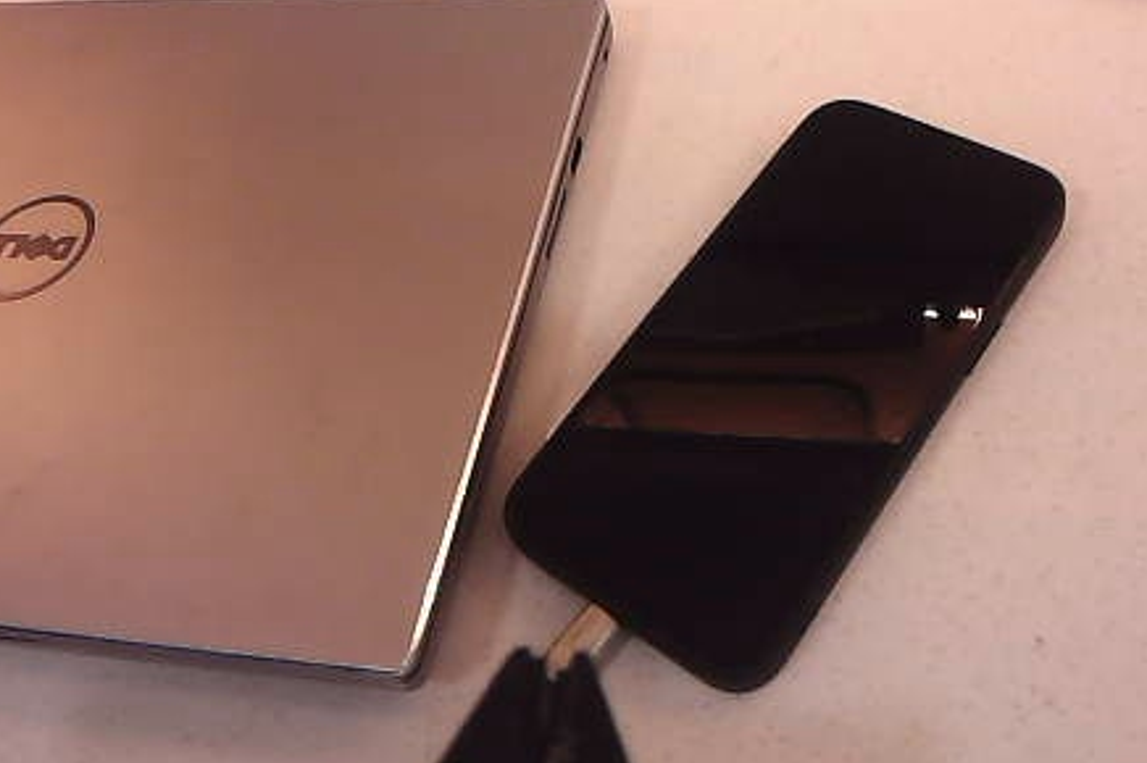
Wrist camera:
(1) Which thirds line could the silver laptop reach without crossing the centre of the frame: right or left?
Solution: left
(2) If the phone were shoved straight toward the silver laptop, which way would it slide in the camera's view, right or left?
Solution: left
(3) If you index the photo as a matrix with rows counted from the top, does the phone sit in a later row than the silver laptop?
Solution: yes
